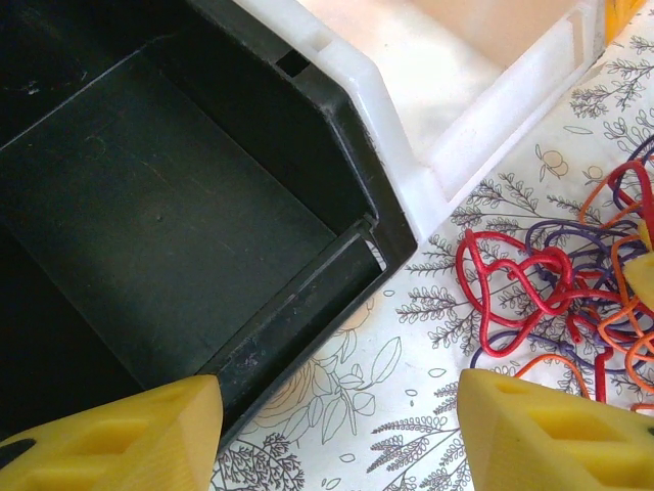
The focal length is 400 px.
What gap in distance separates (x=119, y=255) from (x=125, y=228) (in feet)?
0.04

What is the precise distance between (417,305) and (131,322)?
0.12 m

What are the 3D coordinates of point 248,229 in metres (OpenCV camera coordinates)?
(-0.035, -0.007, 0.172)

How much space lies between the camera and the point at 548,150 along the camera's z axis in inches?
7.43

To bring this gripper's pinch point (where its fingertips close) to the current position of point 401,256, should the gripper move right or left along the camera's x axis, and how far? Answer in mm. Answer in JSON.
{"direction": "right", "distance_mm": 23}

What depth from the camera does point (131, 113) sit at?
18.7 centimetres

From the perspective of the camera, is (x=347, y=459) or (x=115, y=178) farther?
(x=115, y=178)

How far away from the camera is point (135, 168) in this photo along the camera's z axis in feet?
0.59

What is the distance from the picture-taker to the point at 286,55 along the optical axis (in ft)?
0.35

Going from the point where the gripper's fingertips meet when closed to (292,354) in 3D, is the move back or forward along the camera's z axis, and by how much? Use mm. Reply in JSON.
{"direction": "forward", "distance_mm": 35}

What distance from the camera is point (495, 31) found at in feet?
0.61

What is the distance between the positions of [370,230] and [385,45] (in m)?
0.12

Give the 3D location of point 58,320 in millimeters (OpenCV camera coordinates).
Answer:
(-102, 28, 148)

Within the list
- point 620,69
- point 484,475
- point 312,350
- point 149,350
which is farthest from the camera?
point 620,69

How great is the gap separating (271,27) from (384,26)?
11.8cm

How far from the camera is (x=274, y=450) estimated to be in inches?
5.93

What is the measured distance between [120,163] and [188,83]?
1.89 inches

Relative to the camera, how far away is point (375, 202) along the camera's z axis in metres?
0.12

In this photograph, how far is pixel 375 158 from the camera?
11.6 centimetres

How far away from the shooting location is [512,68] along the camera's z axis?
0.488ft

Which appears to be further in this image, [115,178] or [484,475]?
[115,178]

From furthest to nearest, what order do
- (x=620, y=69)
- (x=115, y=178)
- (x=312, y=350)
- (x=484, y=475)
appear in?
(x=620, y=69) → (x=115, y=178) → (x=312, y=350) → (x=484, y=475)

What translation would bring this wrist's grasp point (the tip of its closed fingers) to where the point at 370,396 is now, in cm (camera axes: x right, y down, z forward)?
(1.4, 2.5, 6.3)

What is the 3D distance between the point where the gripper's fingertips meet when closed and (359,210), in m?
0.06

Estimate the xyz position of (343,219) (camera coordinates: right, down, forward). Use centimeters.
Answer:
(0.5, -1.0, 14.9)

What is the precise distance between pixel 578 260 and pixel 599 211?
1.06 inches

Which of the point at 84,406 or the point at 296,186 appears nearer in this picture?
the point at 84,406
